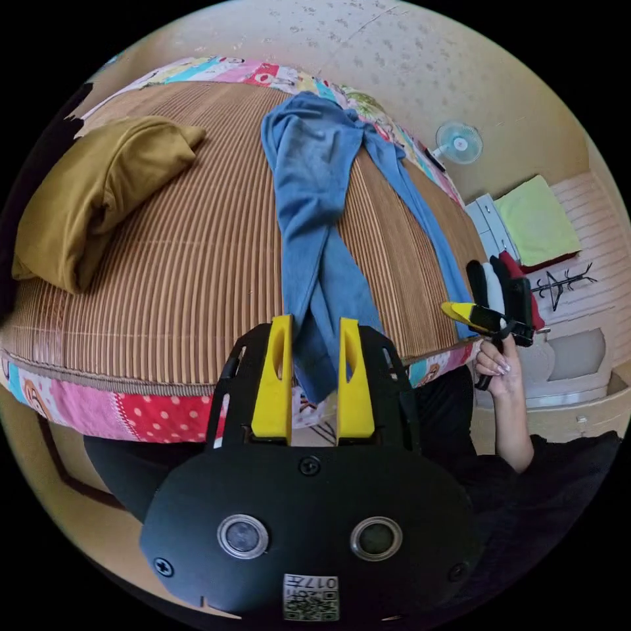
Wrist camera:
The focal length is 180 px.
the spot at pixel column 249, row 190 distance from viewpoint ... 228 millimetres
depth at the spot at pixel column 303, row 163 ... 275 millimetres
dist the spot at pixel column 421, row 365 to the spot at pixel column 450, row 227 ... 736 millimetres
